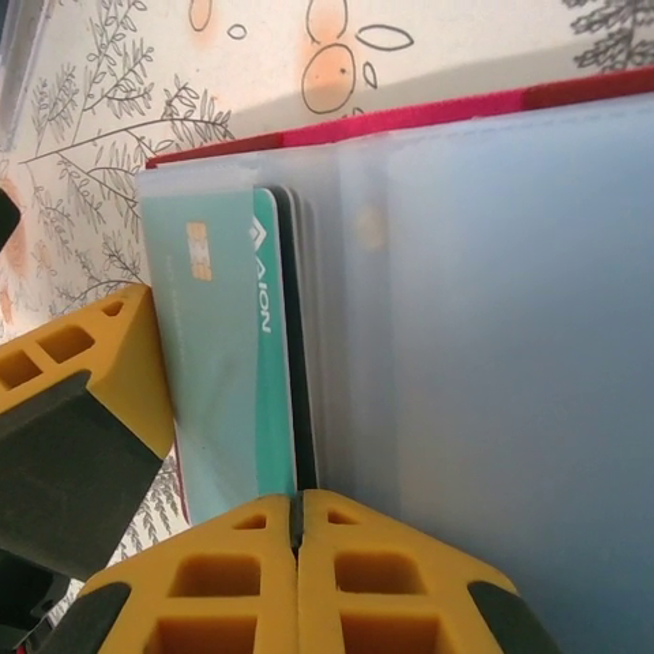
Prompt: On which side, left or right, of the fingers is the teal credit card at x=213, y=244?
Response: Left

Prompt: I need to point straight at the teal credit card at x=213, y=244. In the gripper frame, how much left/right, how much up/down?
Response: Left: 0.017 m, up: 0.040 m

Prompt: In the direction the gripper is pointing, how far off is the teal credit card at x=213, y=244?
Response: 0.033 m

